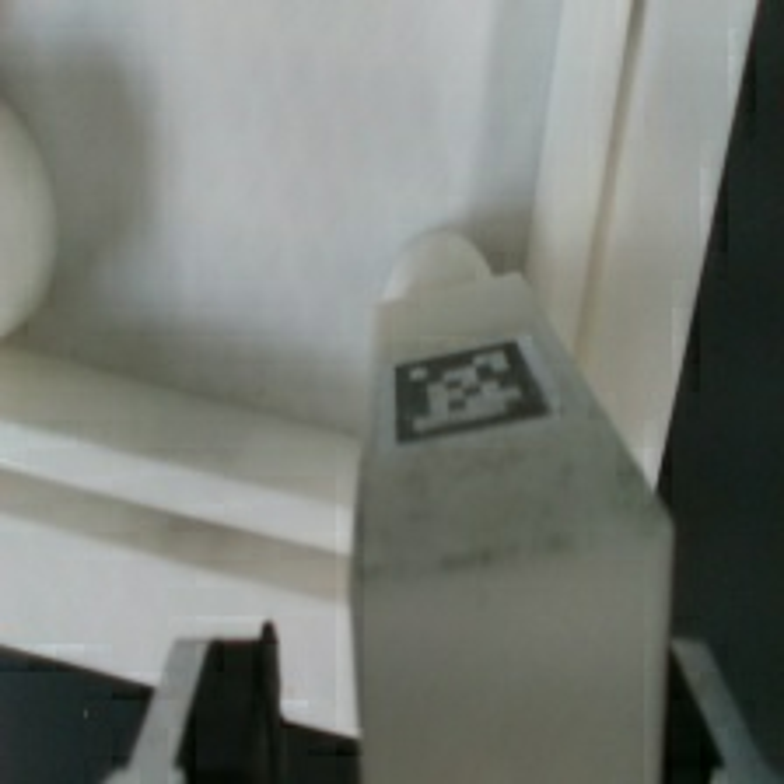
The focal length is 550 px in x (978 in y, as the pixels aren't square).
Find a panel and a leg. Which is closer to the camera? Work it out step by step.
Panel: pixel (246, 211), depth ≈ 14.1 cm
Leg: pixel (491, 491), depth ≈ 6.4 cm
Compare the depths: 6.4 < 14.1
Closer to the camera: leg
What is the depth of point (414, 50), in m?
0.134
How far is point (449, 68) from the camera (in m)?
0.135
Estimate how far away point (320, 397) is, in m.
0.150
